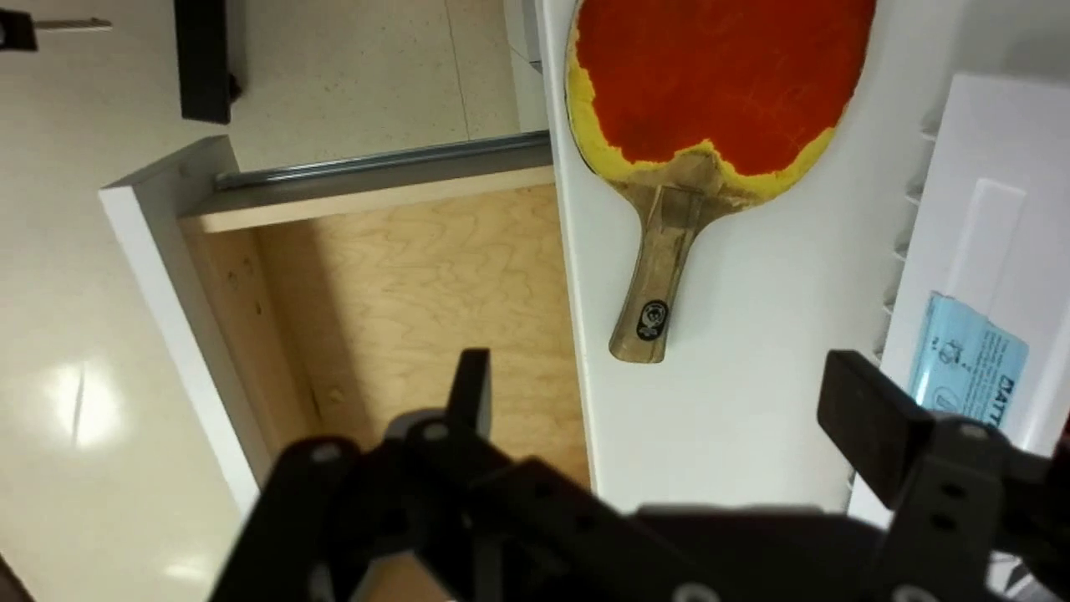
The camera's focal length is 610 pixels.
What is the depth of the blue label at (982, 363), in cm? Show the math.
Actual size ~ 5.1 cm
Edge pixels: (918, 347), (1021, 374)
Apparent size = sqrt((1021 - 918)**2 + (374 - 347)**2) = 106 px
Distance from the camera = focal length * actual size / apparent size = 610 * 5.1 / 106 = 29.3 cm
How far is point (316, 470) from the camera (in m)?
0.102
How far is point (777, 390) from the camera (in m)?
0.403
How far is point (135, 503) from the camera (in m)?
1.377
